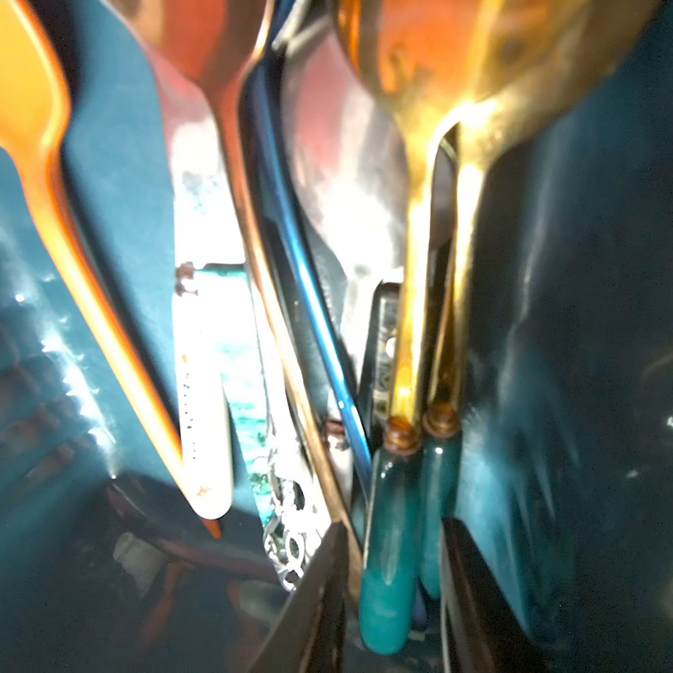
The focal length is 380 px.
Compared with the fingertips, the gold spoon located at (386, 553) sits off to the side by 0.2 centimetres to the left.
